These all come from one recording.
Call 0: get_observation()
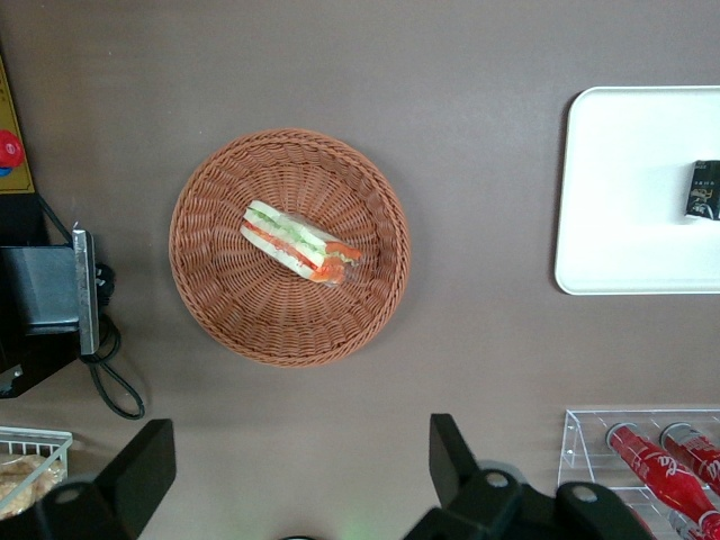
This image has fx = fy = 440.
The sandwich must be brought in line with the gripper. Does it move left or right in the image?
right
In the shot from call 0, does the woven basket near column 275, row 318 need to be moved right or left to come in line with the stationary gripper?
right
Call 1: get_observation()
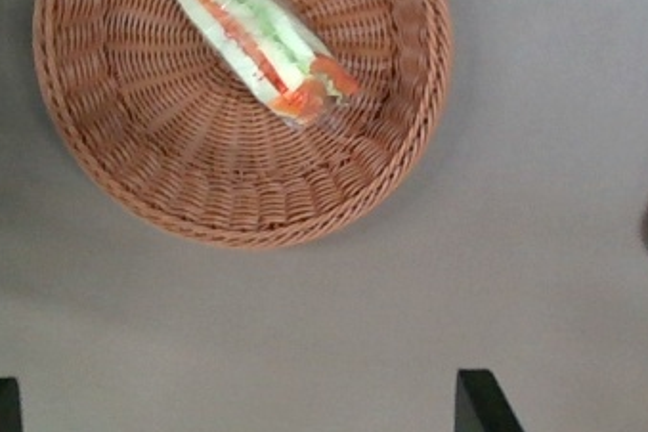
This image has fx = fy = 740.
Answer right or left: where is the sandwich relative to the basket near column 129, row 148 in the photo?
right
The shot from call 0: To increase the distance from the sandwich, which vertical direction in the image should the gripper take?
down
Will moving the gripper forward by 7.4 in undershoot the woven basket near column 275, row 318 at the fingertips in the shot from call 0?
yes
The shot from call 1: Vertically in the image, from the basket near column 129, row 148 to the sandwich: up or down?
up
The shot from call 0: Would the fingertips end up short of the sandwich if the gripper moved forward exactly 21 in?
no
